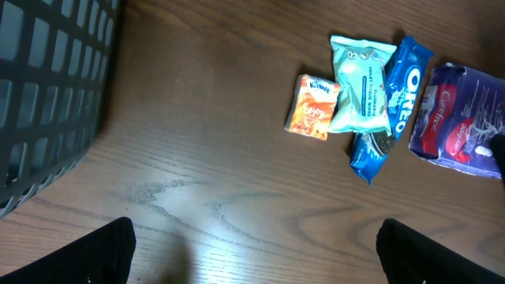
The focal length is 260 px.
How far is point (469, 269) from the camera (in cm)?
6.0
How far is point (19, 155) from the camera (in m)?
0.15
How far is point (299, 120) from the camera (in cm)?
31.2
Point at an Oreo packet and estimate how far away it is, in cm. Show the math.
Pixel: (374, 144)
Endpoints: (360, 175), (420, 45)
Span in the image = sqrt((420 - 360)**2 + (175 - 45)**2) = 143 px
Real span ~ 18.6 cm
Distance from the camera = focal length * real span / span in the image = 260 * 18.6 / 143 = 33.8 cm
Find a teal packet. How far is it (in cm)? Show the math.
Pixel: (361, 56)
Endpoints: (359, 132), (363, 40)
Span in the image = sqrt((363 - 359)**2 + (132 - 40)**2) = 92 px
Real span ~ 11.6 cm
Distance from the camera = focal length * real span / span in the image = 260 * 11.6 / 92 = 32.8 cm
